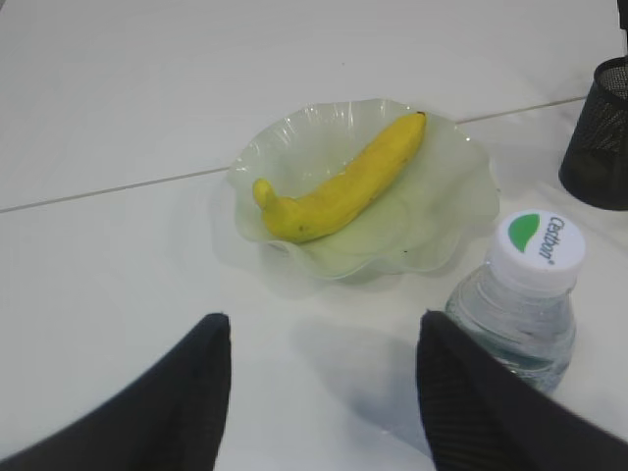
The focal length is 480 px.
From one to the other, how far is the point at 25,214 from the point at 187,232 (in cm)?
16.7

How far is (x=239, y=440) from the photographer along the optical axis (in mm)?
306

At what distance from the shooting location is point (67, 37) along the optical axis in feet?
2.408

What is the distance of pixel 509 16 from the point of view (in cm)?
69.2

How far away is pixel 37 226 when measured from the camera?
0.456m

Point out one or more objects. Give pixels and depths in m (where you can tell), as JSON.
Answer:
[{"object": "pale green plate", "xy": [451, 196], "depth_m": 0.416}, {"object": "banana", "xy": [343, 187], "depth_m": 0.412}, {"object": "water bottle", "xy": [525, 294]}]

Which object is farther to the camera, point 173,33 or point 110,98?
point 173,33

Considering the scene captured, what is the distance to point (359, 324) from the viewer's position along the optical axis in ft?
1.178

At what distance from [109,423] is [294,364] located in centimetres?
27.7

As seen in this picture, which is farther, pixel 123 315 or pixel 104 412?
pixel 123 315

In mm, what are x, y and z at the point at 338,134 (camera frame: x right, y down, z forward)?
(23, -83, 470)

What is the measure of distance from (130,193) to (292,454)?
0.300 meters

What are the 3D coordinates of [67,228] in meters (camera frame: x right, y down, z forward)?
(-0.230, 0.008, 0.451)

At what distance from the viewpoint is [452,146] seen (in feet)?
1.401

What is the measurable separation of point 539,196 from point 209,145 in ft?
1.102

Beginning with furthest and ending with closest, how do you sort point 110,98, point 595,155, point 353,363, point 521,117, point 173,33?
point 173,33
point 110,98
point 521,117
point 595,155
point 353,363

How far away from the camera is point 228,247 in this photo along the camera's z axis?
16.58 inches

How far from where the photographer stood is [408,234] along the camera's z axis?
41.5 cm
